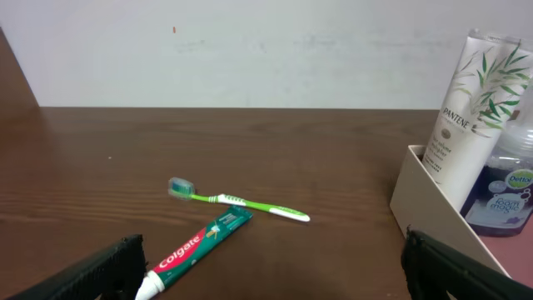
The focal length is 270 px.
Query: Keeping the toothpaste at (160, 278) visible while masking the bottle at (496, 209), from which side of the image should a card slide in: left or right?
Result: Right.
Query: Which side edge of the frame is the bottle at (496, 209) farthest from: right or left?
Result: Left.
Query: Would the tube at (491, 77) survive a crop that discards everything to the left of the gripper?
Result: Yes.
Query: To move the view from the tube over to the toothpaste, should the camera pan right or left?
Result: Left.
